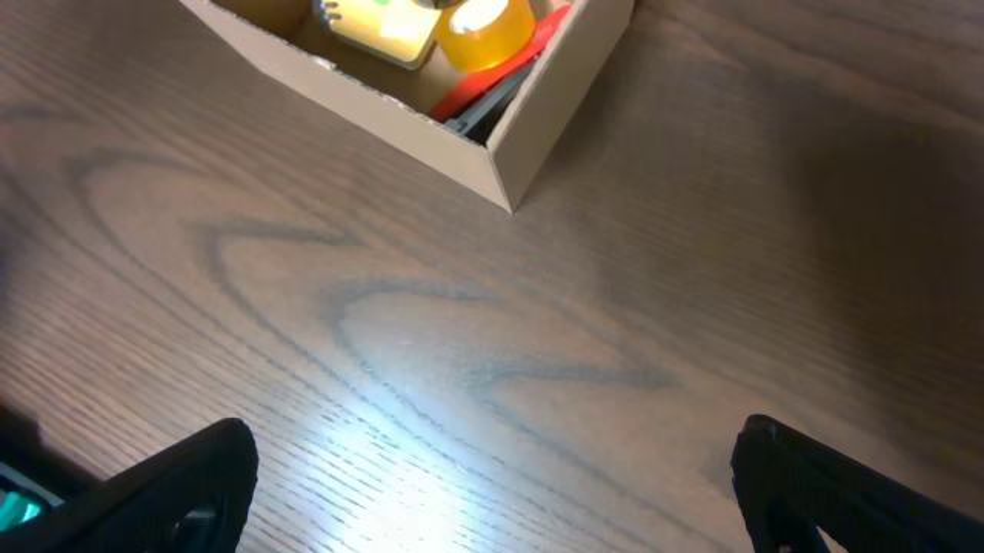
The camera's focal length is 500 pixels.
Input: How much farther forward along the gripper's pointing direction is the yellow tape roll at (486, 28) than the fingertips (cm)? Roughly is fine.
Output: 22 centimeters or so.
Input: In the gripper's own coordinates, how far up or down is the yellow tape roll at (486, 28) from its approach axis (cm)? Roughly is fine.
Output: You'd move 8 centimeters up.
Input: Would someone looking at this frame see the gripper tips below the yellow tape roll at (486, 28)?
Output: Yes.
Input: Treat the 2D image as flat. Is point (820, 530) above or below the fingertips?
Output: Point (820, 530) appears below the fingertips in the 2D image.
